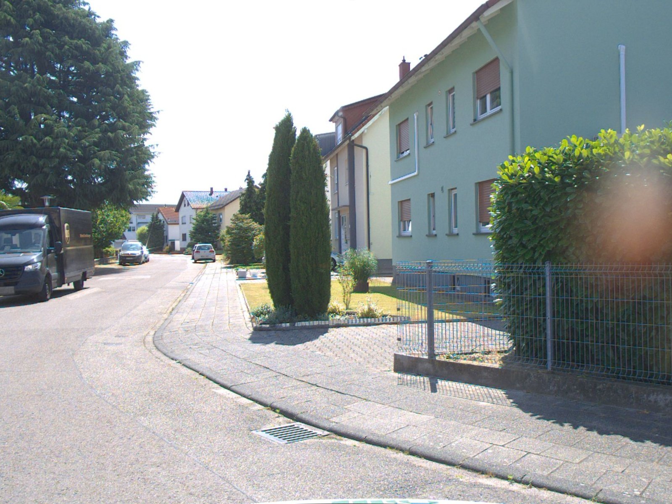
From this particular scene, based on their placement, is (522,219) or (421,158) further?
(421,158)

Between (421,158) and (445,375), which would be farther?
(421,158)

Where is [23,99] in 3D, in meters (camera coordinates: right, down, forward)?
(-18.64, -8.69, 40.81)

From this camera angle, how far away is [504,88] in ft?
51.4

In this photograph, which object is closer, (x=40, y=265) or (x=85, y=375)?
(x=85, y=375)

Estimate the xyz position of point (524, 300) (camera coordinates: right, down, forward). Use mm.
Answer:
(2051, 498, 7348)

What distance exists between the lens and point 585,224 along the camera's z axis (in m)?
6.74

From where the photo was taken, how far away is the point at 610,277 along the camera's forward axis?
6.45 m

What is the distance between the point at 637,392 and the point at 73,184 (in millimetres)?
40225

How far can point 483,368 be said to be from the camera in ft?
23.9

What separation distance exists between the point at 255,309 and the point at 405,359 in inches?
318

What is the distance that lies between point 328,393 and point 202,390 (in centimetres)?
151

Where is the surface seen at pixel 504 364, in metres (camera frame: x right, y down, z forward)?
(1.85, 1.18, 7.41)

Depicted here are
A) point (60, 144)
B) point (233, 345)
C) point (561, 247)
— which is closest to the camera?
point (561, 247)

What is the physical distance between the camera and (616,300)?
6497mm

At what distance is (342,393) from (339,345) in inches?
114

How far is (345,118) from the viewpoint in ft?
132

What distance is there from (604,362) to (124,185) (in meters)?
39.2

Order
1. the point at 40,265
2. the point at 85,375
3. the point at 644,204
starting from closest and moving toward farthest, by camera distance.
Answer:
the point at 644,204 → the point at 85,375 → the point at 40,265

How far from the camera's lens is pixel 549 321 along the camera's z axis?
724 centimetres

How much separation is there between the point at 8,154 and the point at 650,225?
39.7m

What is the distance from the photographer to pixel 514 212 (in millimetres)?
7606

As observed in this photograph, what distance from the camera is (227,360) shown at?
951 cm
